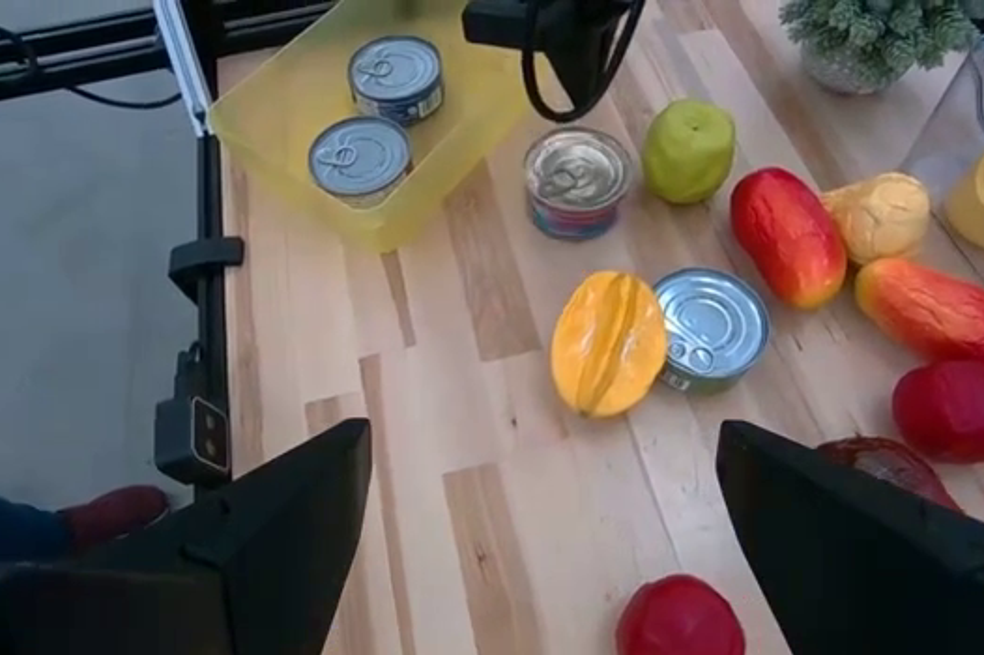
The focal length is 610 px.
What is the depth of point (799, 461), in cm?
8.6
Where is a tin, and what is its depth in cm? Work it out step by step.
Pixel: (577, 160)
Edge pixels: (526, 183), (629, 183)
Apparent span = 629 - 526 = 103 px
Physical span ≈ 7.7 cm
Distance from the camera = focal length * physical span / apparent span = 610 * 7.7 / 103 = 45.6 cm
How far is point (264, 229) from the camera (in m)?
0.514
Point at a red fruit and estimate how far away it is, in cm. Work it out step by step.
Pixel: (681, 637)
Edge pixels: (618, 624), (739, 624)
Apparent span = 739 - 618 = 121 px
Physical span ≈ 6.3 cm
Distance from the camera = focal length * physical span / apparent span = 610 * 6.3 / 121 = 31.8 cm
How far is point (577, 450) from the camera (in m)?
0.414
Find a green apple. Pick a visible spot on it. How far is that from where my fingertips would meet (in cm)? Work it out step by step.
Where the fingertips would meet: pixel (545, 443), depth ≈ 10.9 cm
Green apple: pixel (689, 133), depth ≈ 45.3 cm
Ahead = object depth - fingertip depth = 45.3 - 10.9 = 34.4 cm
Right of the fingertips ≈ 14.1 cm
Down from the fingertips ≈ -17.3 cm
Total distance = sqrt(ahead^2 + right^2 + down^2) = sqrt(34.4^2 + 14.1^2 + (-17.3)^2) = 41.0 cm
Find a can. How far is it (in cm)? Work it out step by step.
Pixel: (395, 68)
Edge pixels: (348, 81), (442, 81)
Apparent span = 442 - 348 = 94 px
Physical span ≈ 8.3 cm
Distance from the camera = focal length * physical span / apparent span = 610 * 8.3 / 94 = 53.9 cm
